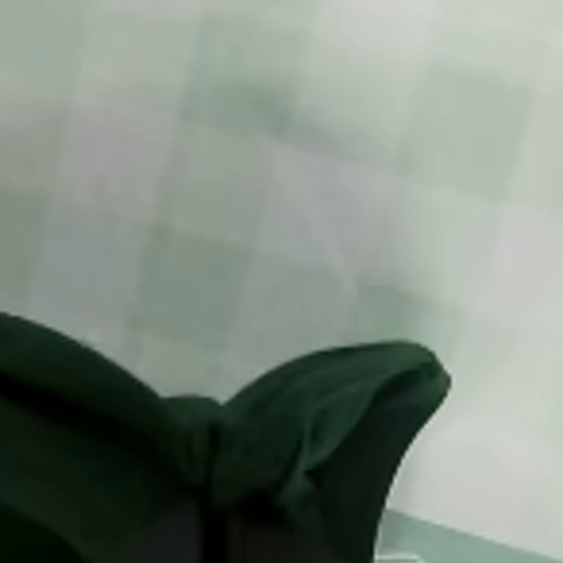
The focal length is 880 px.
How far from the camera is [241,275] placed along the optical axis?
32.7 centimetres

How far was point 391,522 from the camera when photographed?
32.7cm

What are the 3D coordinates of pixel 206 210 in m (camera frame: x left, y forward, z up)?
(0.028, 0.326, 0.026)

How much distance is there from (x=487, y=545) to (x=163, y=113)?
19.7 cm

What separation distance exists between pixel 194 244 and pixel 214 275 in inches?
0.53

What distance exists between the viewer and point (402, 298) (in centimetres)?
32.2

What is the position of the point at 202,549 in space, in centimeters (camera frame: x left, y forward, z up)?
(1.4, 15.9, -4.9)

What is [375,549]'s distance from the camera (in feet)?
1.078

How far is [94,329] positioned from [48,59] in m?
0.102

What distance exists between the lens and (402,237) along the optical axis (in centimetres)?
32.0

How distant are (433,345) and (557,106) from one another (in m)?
0.091

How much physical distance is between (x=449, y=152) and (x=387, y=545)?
0.475 ft

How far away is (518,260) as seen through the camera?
317 millimetres

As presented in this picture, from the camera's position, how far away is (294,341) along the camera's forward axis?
326 mm

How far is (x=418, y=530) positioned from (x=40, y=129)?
0.673 ft

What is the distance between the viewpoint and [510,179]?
1.036 ft

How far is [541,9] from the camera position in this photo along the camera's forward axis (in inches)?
12.29

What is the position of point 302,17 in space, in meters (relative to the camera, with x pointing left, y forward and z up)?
(-0.007, 0.319, 0.093)
